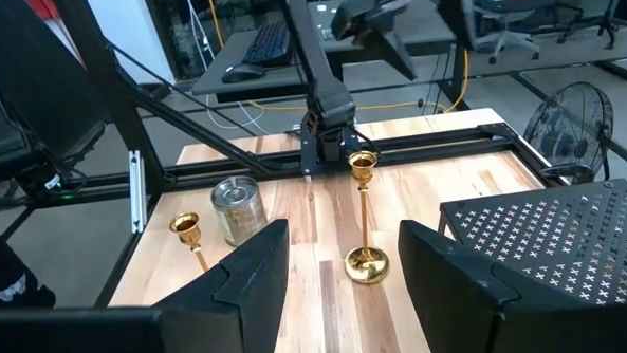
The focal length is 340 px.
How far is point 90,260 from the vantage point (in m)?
0.660

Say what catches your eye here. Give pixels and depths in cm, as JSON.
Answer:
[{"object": "brass candlestick", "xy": [364, 221], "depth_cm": 45.8}]

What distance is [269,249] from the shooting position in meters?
0.081

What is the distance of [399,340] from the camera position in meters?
0.411

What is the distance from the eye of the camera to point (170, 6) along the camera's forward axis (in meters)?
3.206

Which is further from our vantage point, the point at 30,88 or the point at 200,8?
the point at 200,8

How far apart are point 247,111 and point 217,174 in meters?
1.243

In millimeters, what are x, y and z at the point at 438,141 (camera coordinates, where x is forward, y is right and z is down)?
(729, 269, -76)

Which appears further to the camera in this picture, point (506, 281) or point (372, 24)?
point (372, 24)

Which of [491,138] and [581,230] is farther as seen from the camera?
[491,138]

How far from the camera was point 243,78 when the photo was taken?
995 mm

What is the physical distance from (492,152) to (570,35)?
3.924m

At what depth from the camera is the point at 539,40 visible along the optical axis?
346.8 cm

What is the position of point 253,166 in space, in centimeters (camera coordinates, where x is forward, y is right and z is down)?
(69.0, -12.1, -2.0)

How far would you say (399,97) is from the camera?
9.228 feet

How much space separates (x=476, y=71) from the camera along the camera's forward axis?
3045 millimetres

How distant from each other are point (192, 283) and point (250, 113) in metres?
1.942

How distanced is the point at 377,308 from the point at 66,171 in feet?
2.365
